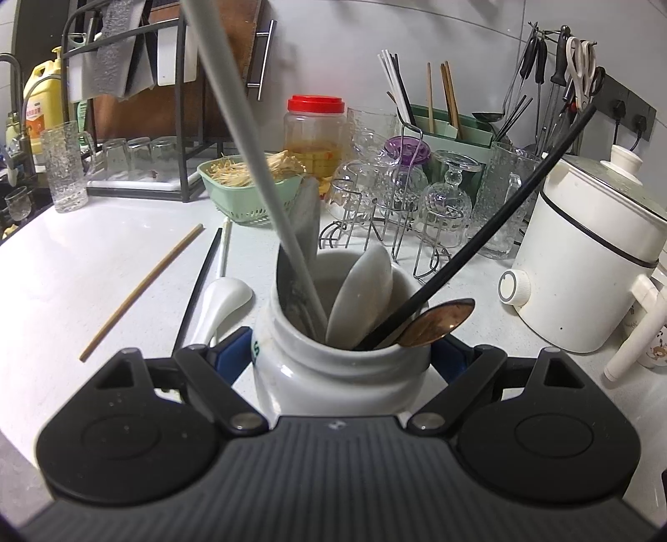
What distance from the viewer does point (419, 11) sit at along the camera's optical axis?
388 millimetres

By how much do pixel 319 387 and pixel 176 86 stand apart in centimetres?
43.6

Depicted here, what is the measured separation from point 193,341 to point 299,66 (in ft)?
1.568

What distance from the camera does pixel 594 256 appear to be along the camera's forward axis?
8.43 inches

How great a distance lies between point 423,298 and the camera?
0.359 ft

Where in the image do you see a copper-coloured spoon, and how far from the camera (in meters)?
(442, 321), 0.100 meters

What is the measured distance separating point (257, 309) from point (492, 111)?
52.1 cm

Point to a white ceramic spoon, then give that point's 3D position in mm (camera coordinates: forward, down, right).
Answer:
(363,292), at (116, 12, 9)

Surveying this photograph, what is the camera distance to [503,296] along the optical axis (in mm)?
321

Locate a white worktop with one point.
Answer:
(63, 267)

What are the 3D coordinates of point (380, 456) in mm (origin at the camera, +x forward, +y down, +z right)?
(47, 35, 8)

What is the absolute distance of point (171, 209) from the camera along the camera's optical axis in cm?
42.9

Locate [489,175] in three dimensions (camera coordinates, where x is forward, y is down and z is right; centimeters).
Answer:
(37.1, -11.5, 20.5)

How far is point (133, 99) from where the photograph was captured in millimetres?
423

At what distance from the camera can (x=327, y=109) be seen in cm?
43.2

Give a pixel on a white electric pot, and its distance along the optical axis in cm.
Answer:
[584, 271], 22.7 cm

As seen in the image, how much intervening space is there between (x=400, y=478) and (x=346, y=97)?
0.560 meters

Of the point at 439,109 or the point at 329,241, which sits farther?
the point at 439,109

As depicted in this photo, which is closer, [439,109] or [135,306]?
[135,306]

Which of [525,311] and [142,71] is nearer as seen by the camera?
[525,311]

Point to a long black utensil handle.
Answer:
(504, 212)

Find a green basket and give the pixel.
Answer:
(250, 188)

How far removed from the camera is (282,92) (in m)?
0.500
